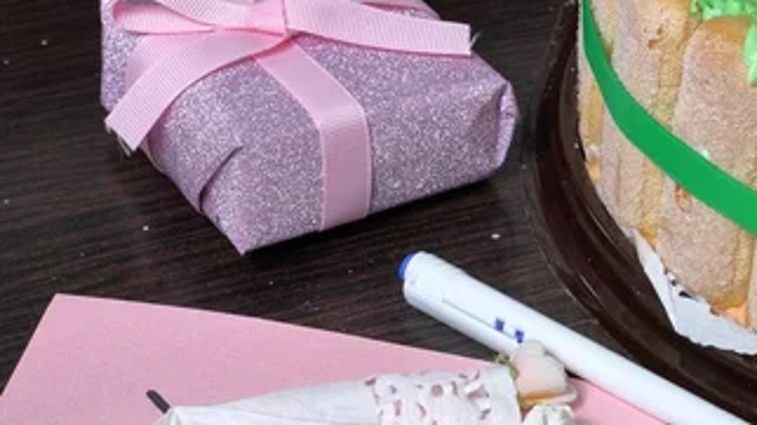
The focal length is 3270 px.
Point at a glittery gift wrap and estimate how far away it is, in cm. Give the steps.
Position in the image: (280, 139)
Edge pixels: (106, 106), (511, 111)
Apparent size = sqrt((511 - 106)^2 + (111 - 106)^2) = 405 px
Physical size: about 11.6 cm
Depth = focal length * physical size / apparent size = 3270 * 11.6 / 405 = 93.7 cm
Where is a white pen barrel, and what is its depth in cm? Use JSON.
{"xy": [605, 372], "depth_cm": 89.7}
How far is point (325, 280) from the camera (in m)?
0.942
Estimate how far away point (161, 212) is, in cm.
96.5
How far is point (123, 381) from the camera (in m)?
0.900
